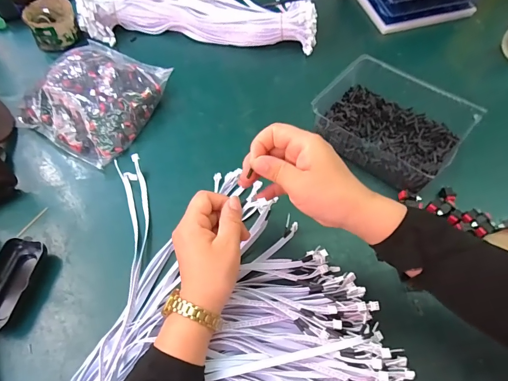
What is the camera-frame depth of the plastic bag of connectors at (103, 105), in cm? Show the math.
Edges: (119, 51), (61, 149)
Physical span parallel to the image plane ~ 17.1 cm
Span in the image = sqrt((119 - 61)**2 + (149 - 51)**2) = 114 px
Focal length ~ 340 px
Depth = focal length * physical span / span in the image = 340 * 17.1 / 114 = 51.0 cm
